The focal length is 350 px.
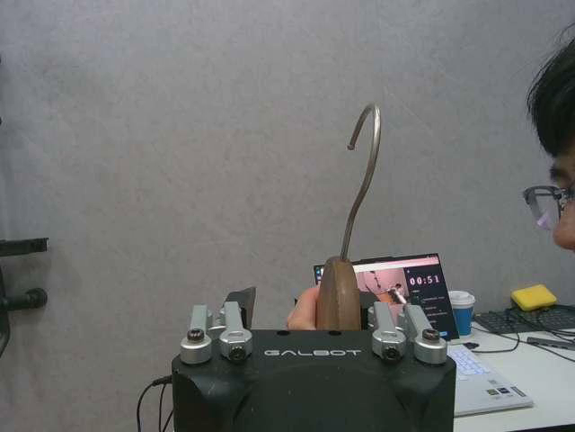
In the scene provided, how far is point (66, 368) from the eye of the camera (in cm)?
107.9

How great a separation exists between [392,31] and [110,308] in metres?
1.231

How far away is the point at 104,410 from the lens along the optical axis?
108.9cm

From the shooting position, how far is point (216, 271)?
3.596 feet

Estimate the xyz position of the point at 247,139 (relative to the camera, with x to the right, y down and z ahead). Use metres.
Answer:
(-0.110, -0.242, 1.088)

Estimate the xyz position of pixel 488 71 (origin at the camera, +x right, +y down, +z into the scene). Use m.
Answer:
(0.658, -0.469, 1.122)

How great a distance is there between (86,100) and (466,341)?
130.4cm

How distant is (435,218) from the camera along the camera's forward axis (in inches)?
44.39

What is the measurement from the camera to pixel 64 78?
1053mm

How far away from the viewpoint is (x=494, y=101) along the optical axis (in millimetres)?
1126

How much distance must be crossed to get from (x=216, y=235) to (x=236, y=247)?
0.233 feet

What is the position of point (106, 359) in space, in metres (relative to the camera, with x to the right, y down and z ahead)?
(-0.549, 0.440, 1.085)

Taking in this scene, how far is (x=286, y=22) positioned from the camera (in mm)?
1082

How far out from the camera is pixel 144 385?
3.559ft

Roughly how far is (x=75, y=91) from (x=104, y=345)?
0.780 meters

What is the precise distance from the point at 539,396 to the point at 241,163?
3.000 feet

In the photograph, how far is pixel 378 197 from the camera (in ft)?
3.660

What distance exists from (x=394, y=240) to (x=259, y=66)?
2.268 feet
